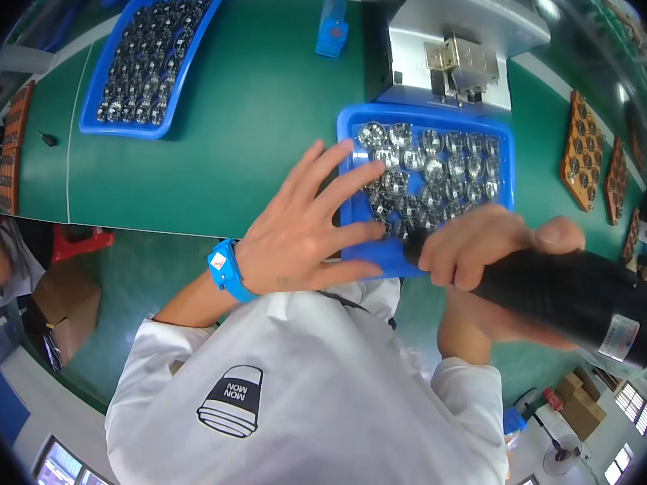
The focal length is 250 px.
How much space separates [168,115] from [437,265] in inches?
10.53

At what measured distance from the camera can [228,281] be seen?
218mm

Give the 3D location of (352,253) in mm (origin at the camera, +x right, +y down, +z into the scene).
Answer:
(29, 11, 250)

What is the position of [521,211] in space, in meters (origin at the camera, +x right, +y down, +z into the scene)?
(0.245, -0.038, 0.234)

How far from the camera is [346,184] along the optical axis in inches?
7.64

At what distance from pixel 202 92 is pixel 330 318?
29.9 centimetres

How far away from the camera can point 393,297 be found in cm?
48.7

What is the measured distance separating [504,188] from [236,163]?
1.002 ft

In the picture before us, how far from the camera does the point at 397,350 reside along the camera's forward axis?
287 mm

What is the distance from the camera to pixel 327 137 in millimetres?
234

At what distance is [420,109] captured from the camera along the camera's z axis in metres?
0.199

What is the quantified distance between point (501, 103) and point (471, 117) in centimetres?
5.1

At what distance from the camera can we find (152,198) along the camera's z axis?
22.7 cm

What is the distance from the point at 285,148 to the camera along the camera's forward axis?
0.766 ft

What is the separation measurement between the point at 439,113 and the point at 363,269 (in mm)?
173

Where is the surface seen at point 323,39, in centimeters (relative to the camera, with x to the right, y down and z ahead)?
(-0.2, -19.9, 18.3)

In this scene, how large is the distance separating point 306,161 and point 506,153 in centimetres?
23.7

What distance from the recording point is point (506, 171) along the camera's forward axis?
0.228 m
